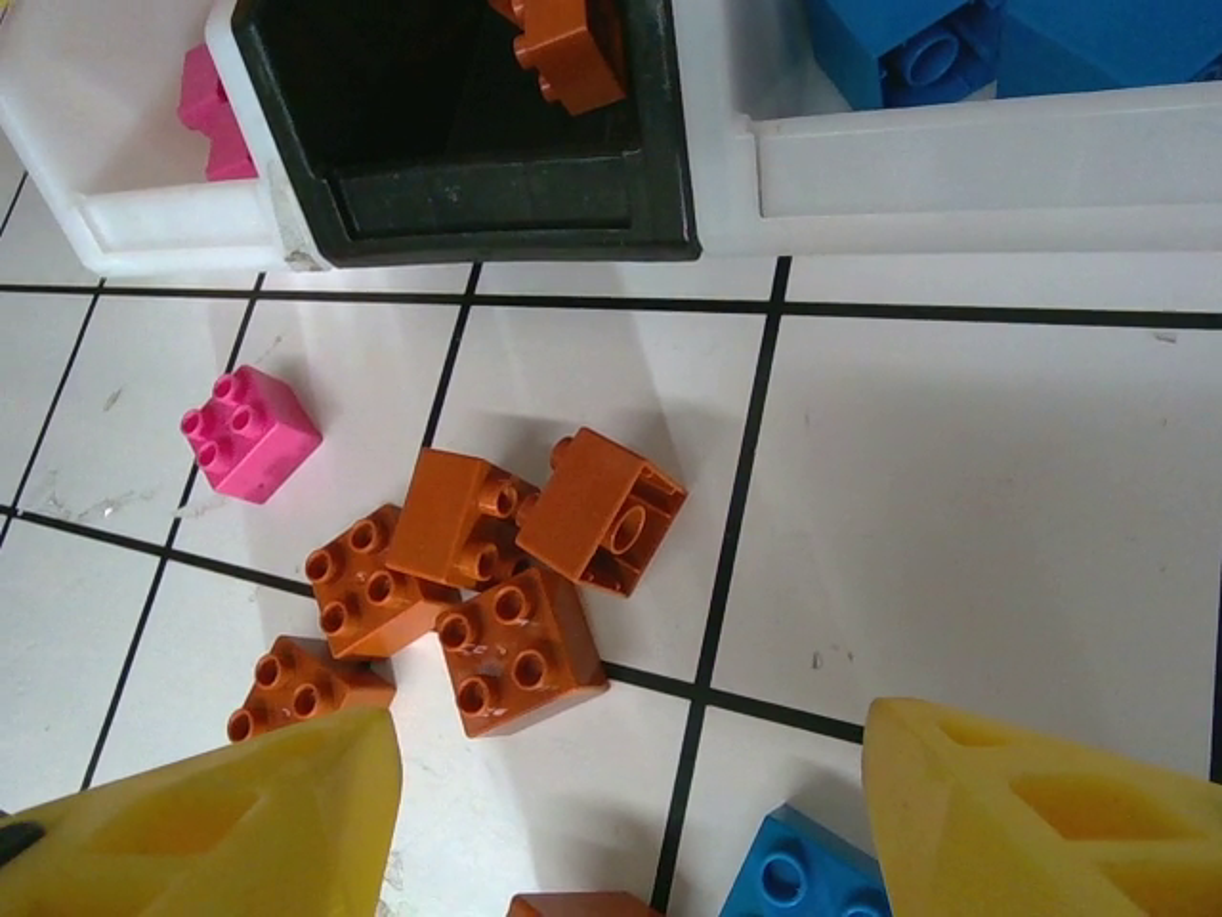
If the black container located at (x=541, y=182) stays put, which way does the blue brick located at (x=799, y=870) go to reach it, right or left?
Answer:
left
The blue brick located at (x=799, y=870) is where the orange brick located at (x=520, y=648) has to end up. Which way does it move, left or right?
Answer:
right
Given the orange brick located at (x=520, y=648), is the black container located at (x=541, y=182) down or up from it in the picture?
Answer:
up
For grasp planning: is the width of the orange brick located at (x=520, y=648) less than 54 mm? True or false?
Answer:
True
